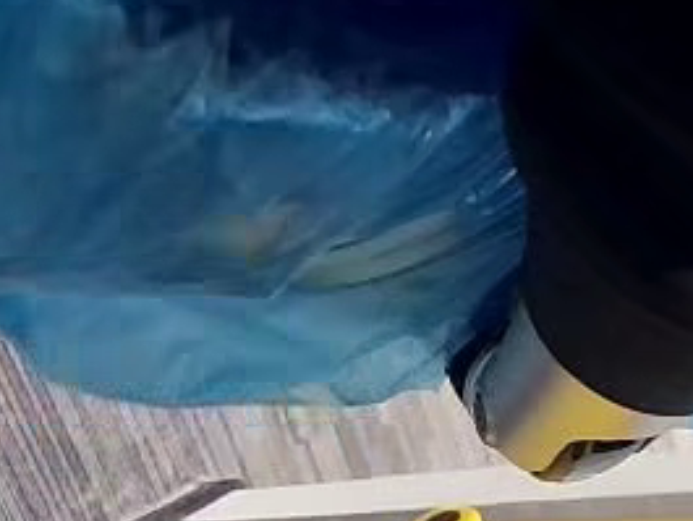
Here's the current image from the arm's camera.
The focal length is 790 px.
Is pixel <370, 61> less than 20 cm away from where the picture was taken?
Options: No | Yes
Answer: Yes
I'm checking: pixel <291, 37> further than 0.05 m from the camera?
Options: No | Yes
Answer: Yes
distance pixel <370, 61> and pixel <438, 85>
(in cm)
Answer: 0.9 cm
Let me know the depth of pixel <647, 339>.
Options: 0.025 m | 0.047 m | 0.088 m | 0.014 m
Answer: 0.088 m
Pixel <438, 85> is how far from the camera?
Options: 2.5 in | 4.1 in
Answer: 4.1 in
